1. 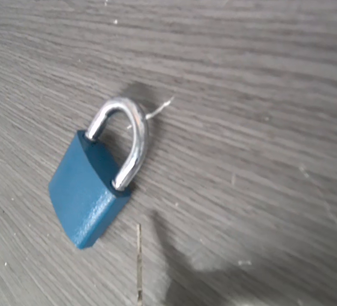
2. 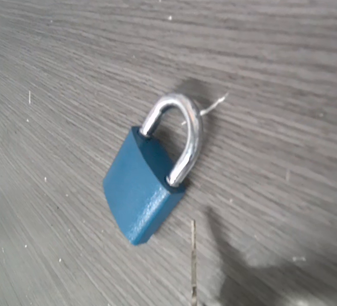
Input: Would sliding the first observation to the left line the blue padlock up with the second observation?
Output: no
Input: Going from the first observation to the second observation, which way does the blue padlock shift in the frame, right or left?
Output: right
